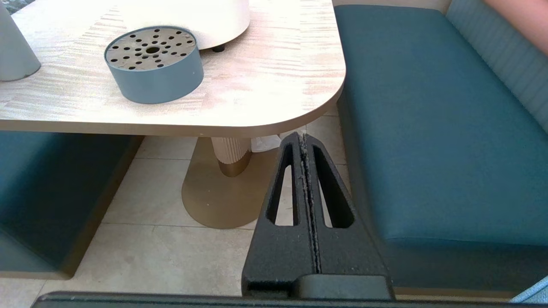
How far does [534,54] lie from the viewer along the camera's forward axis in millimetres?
831

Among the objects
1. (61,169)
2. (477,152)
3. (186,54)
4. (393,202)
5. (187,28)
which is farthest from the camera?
(61,169)

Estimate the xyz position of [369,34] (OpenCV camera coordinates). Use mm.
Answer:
(381, -490, 1105)

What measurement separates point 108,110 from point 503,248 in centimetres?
76.4

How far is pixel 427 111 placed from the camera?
0.791 m

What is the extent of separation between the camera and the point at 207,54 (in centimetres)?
44.5

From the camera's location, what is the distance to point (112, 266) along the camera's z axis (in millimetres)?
942

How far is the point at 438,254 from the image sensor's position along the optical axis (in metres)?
0.596

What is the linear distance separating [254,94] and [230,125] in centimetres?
6.8

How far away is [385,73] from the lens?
91.8 cm

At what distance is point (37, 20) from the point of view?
53.9 centimetres

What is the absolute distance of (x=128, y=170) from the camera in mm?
1206

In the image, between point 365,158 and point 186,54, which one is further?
point 365,158

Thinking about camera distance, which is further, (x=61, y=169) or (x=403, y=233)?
(x=61, y=169)

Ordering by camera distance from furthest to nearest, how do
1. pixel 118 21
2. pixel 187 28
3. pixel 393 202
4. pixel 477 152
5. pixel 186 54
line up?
pixel 477 152
pixel 393 202
pixel 118 21
pixel 187 28
pixel 186 54

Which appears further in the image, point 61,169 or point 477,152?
point 61,169

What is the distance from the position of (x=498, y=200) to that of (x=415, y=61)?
1.856 ft

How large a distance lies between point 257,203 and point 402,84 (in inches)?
26.65

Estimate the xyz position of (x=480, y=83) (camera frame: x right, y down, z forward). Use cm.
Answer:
(66.2, -23.4, 88.1)

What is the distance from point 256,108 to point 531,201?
25.91 inches

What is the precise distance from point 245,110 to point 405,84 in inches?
28.10

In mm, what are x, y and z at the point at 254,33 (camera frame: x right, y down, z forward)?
(-37, -219, 492)

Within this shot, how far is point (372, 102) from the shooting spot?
824 mm
